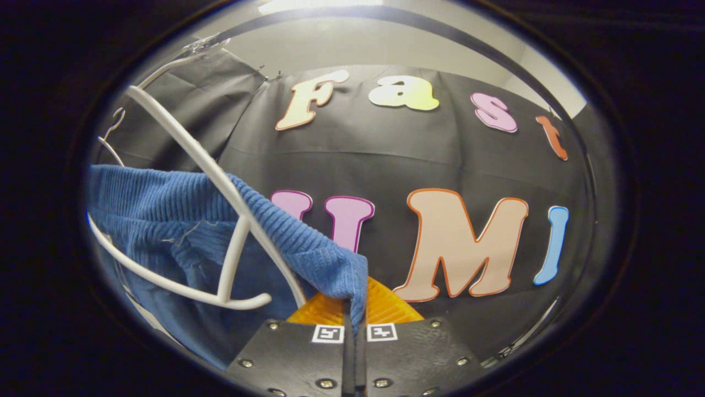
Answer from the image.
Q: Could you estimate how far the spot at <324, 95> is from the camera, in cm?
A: 53.4
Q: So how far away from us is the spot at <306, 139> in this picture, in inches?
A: 19.3
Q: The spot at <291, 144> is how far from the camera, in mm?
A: 501
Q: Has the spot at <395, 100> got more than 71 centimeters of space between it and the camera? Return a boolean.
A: False
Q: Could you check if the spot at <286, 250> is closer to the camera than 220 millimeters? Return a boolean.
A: True
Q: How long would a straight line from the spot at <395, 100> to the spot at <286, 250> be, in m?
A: 0.597
